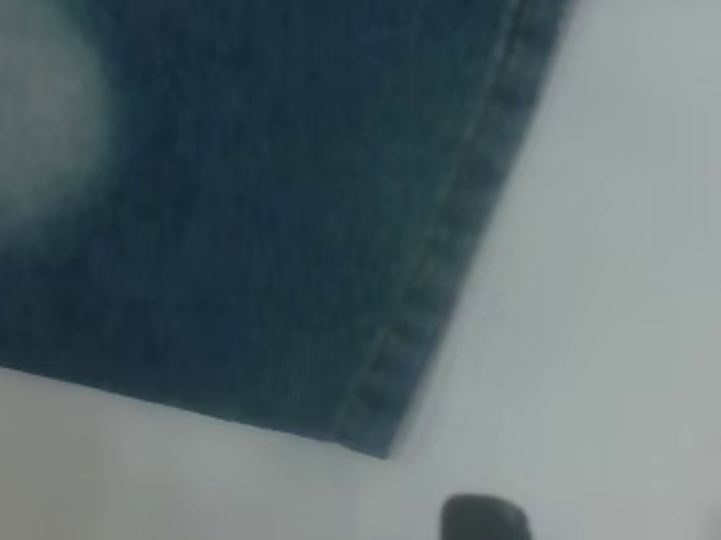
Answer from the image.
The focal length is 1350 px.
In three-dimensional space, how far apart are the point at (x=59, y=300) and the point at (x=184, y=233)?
4.6cm
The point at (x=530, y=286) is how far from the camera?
40.0cm
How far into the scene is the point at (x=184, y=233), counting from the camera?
42.7cm
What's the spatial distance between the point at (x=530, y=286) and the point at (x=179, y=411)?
11.4cm
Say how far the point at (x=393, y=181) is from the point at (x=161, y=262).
7.8cm
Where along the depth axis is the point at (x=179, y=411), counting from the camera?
41.8cm
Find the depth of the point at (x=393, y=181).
41.3cm
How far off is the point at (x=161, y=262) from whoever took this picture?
42.7cm
